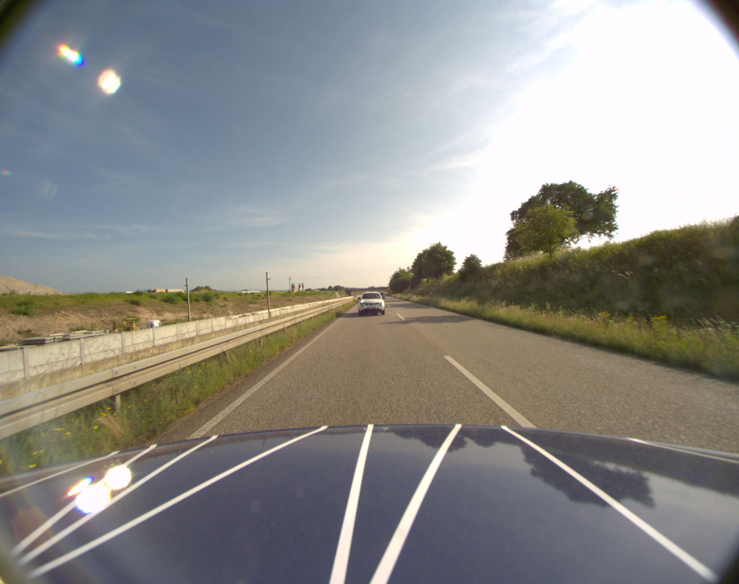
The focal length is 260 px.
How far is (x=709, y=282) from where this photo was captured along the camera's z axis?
7.93m

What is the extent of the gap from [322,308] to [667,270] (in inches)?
653

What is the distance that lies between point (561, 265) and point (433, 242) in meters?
31.2

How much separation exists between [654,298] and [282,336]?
13.0 meters

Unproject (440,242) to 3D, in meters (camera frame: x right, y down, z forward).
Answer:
(12.48, -9.37, 46.62)

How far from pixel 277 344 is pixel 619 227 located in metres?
48.8

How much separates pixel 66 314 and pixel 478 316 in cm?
5762

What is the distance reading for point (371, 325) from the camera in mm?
12615

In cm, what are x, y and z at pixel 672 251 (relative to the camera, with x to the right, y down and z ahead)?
(1226, -178, 1055)

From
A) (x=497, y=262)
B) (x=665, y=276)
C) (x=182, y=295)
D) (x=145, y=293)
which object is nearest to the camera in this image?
(x=665, y=276)

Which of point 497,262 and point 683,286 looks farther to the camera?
point 497,262

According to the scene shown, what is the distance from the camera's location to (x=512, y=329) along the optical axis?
10.2 m

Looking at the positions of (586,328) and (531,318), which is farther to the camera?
(531,318)

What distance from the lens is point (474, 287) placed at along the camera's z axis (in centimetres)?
2644

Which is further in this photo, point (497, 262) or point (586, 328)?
point (497, 262)

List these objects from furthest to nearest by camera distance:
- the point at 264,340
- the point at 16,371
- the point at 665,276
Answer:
the point at 16,371 → the point at 665,276 → the point at 264,340

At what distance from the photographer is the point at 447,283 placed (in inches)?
1526

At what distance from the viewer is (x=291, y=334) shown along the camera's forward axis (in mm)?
8785

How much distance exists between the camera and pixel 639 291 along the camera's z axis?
9.70 m

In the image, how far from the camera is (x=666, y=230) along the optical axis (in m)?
11.8

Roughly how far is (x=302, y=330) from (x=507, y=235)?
43.3 m

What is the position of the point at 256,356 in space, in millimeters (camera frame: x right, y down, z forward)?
(-2671, 1429, 6073)

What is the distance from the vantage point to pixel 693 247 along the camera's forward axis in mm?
9708
